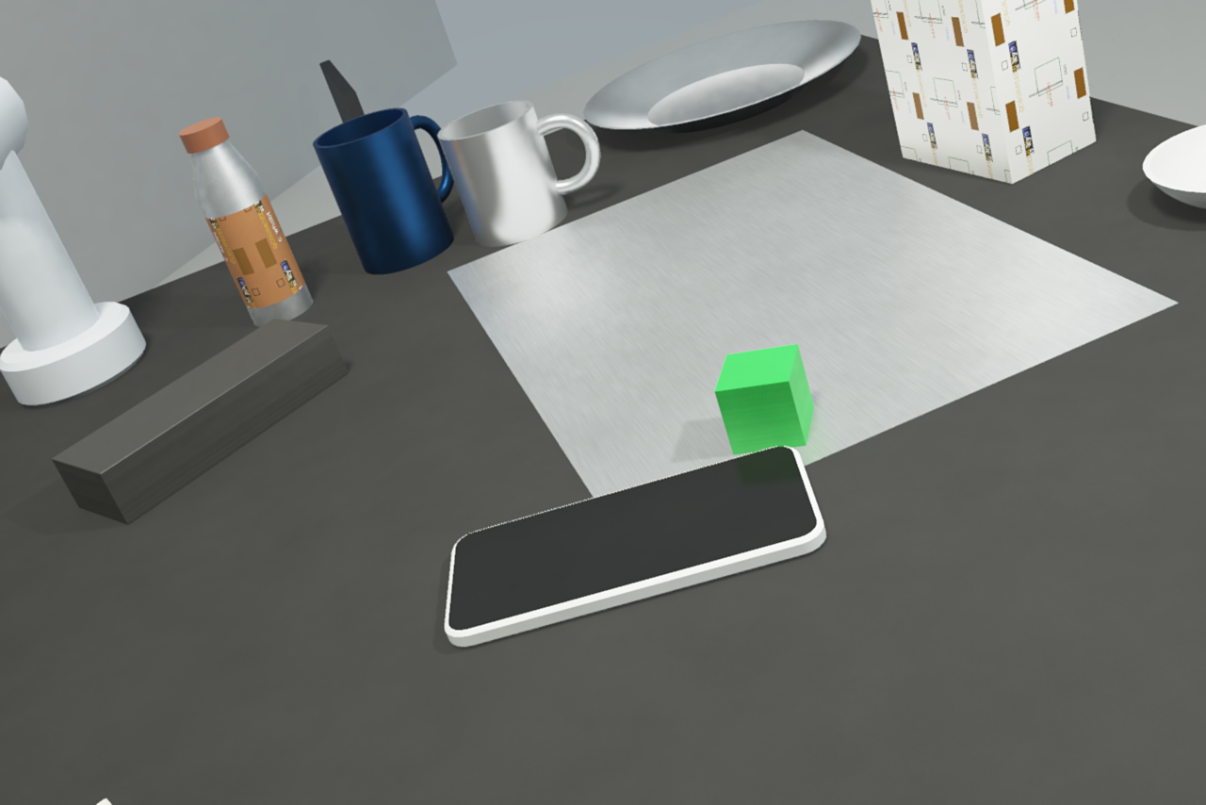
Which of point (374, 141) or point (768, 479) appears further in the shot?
point (374, 141)

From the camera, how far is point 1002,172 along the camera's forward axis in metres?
0.783

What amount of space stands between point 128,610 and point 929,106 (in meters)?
0.532

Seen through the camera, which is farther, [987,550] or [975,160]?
[975,160]

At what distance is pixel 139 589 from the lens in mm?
668

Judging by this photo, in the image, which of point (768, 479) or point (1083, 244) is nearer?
point (768, 479)

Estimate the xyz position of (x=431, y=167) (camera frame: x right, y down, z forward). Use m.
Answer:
(-0.591, -0.813, 4.706)

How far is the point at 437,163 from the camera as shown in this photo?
472.7cm

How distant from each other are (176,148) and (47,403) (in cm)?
387.0

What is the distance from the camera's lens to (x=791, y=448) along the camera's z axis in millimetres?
589

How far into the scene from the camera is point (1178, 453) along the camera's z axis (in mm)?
516

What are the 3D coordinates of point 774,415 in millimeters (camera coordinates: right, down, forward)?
(75, 6, 596)

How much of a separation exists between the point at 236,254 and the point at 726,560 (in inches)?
20.37

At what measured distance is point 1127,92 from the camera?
3.394 meters

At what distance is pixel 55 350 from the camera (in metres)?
0.927

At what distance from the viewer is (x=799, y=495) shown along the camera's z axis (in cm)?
55.3

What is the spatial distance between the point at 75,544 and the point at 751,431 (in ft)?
1.246
